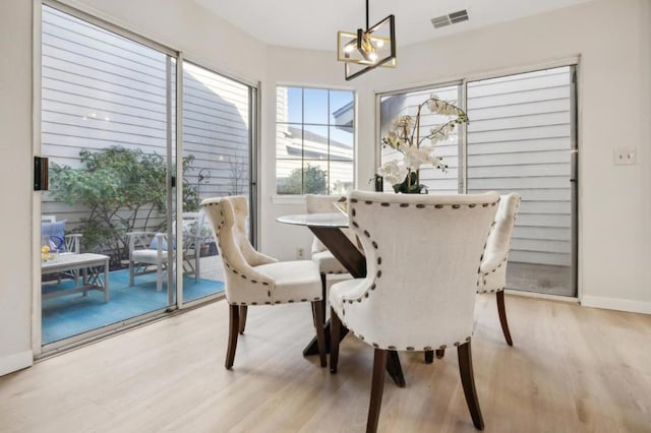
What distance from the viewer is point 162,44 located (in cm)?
264

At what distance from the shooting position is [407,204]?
109cm

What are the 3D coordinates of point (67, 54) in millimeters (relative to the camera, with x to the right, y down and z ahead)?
(-1649, -1038, 2146)

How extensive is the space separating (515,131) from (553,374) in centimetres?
244

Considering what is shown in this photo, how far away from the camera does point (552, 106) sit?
3197 mm

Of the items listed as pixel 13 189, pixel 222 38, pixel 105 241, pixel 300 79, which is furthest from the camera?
pixel 300 79

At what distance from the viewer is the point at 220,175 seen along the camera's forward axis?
10.8 feet

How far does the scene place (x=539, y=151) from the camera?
10.7 feet

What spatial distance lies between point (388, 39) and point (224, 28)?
71.9 inches

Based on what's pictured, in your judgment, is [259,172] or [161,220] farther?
[259,172]

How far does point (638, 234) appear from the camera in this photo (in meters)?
2.76

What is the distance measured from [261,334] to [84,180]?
1.59 metres

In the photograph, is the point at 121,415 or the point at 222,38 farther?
the point at 222,38

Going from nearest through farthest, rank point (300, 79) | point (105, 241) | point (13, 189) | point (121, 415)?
point (121, 415) → point (13, 189) → point (105, 241) → point (300, 79)

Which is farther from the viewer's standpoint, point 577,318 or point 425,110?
point 425,110

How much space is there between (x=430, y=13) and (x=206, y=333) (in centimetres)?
332

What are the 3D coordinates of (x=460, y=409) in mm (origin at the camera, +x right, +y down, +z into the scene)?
(593, 847, 1476)

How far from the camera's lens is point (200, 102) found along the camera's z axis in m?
3.10

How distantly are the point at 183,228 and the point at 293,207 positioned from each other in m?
1.31

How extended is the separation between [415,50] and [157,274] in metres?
3.43

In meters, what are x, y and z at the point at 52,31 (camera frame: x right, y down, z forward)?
(-1.68, -1.14, 2.06)

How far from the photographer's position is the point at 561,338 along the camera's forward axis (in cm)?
223

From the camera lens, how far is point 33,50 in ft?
6.19
